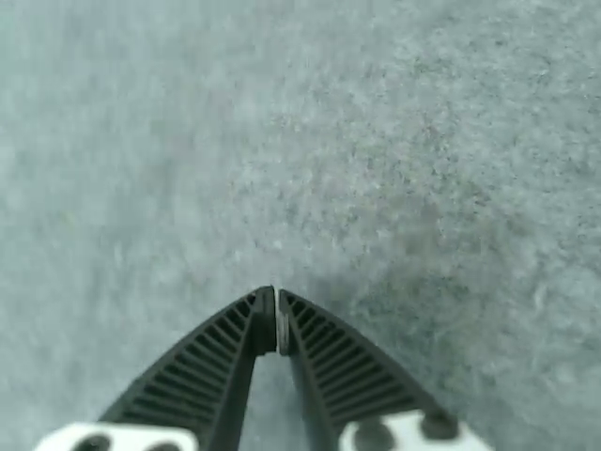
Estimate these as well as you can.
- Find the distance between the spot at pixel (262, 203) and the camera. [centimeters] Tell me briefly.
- The camera is separated from the spot at pixel (262, 203) by 19.8 cm.
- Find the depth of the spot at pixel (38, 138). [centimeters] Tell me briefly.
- The spot at pixel (38, 138) is at a depth of 21.7 cm.
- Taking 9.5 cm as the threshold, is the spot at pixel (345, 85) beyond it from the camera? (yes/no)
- yes
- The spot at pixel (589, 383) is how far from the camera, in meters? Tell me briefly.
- The depth of the spot at pixel (589, 383) is 0.164 m.
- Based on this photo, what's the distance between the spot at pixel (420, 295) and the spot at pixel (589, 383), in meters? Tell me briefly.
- The spot at pixel (420, 295) and the spot at pixel (589, 383) are 0.071 m apart.
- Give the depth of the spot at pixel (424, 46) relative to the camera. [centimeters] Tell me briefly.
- The spot at pixel (424, 46) appears at a camera distance of 24.5 cm.
